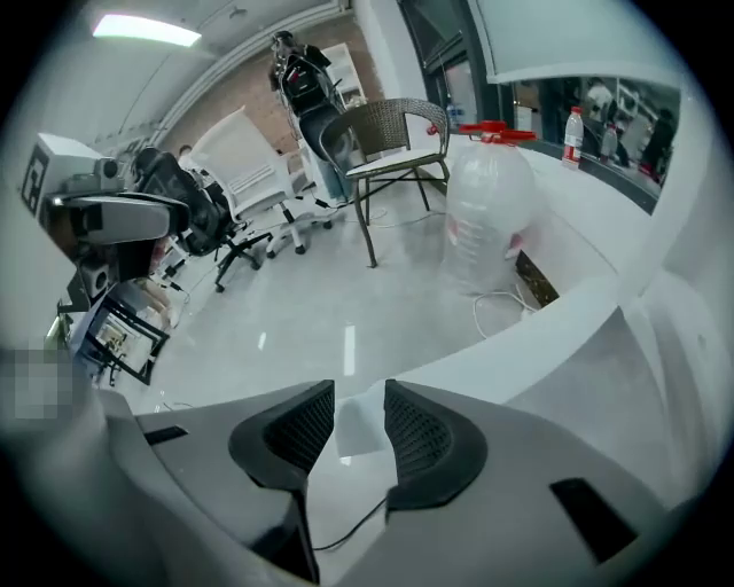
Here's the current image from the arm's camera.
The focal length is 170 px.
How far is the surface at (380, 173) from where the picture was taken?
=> Approx. 19 inches.
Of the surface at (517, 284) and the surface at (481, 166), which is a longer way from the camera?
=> The surface at (517, 284).
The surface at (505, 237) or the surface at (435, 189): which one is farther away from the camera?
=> The surface at (435, 189).
